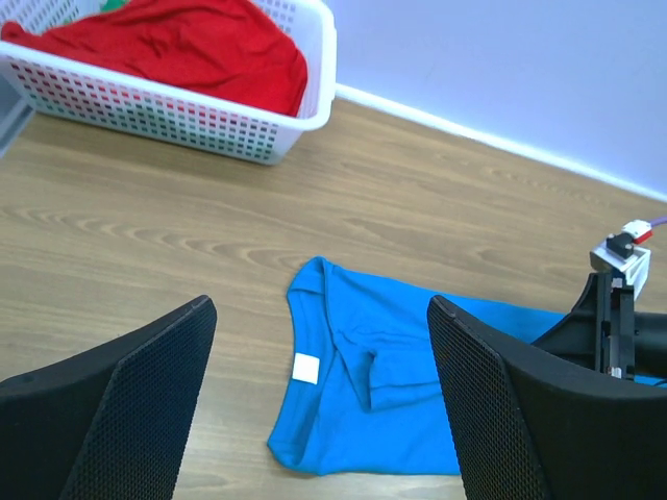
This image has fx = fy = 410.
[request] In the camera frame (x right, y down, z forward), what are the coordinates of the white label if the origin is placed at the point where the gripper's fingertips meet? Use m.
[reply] (-0.021, 0.084, 0.233)
